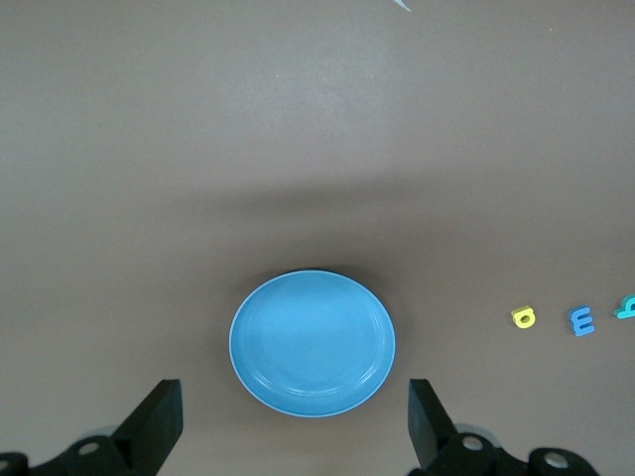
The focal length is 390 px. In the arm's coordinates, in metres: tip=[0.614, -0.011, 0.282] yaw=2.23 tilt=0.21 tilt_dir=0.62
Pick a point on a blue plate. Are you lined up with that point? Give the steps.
Blue plate: pixel (312, 334)
Going straight down, the gripper lands at: (313, 221)
Offset right in the picture ≈ -0.005 m
Offset up in the picture ≈ -0.140 m
Picture right, in the arm's axes = (cos(yaw), sin(yaw)) = (cos(2.23), sin(2.23)) = (-0.612, 0.790)
Picture up, in the arm's axes = (-sin(yaw), cos(yaw)) = (-0.790, -0.612)
Move = offset right × picture right + offset up × picture up = -0.005 × (-0.612, 0.790) + (-0.140) × (-0.790, -0.612) = (0.114, 0.082) m
Goal = tip + move = (0.614, -0.011) + (0.114, 0.082) = (0.728, 0.071) m
Distance to move = √(0.114² + 0.082²) = 0.140 m
Lined up (within 0.02 m)? 0.140 ≥ 0.02, so no
